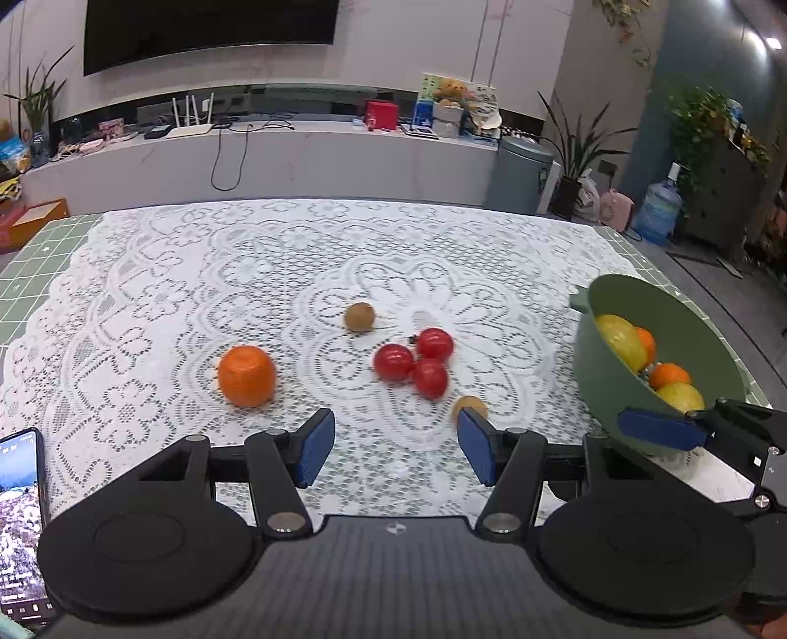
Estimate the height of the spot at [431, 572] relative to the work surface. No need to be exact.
164 millimetres
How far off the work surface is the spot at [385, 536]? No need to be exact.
158 millimetres
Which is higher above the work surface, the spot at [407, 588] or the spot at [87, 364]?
the spot at [407, 588]
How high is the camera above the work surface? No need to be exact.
223 millimetres
